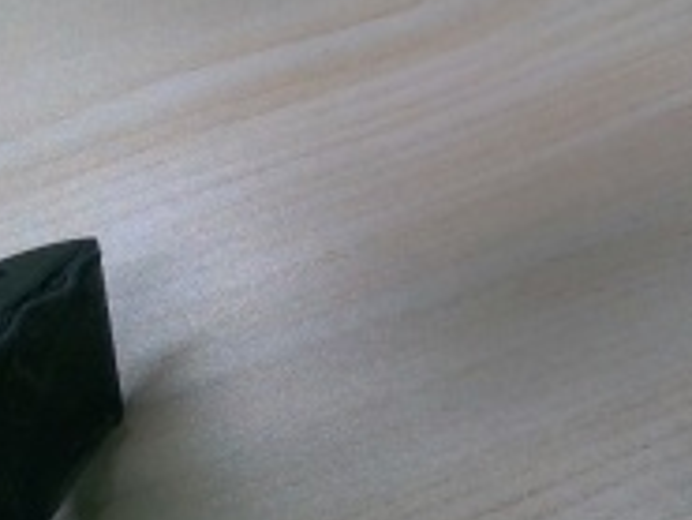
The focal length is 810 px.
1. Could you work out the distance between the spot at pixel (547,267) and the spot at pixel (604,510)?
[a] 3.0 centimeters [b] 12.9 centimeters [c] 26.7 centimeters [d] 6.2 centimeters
a
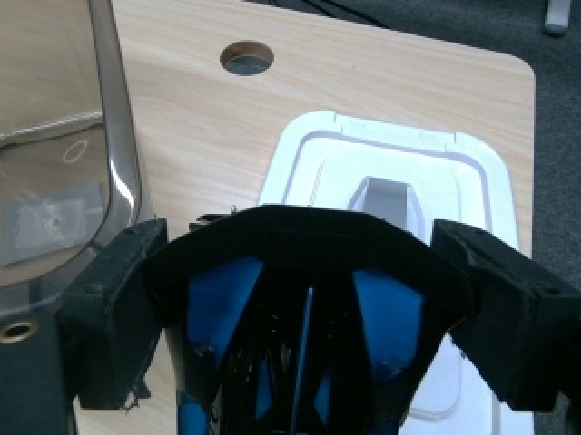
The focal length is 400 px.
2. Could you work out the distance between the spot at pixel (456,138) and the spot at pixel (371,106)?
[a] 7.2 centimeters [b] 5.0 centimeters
a
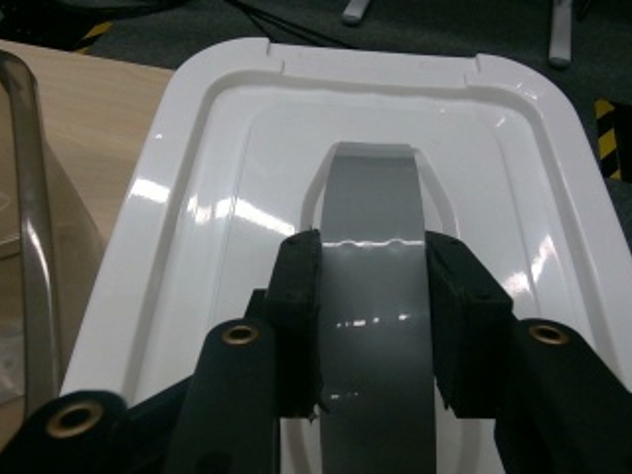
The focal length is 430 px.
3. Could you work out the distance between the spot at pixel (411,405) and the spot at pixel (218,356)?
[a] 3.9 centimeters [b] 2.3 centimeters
a
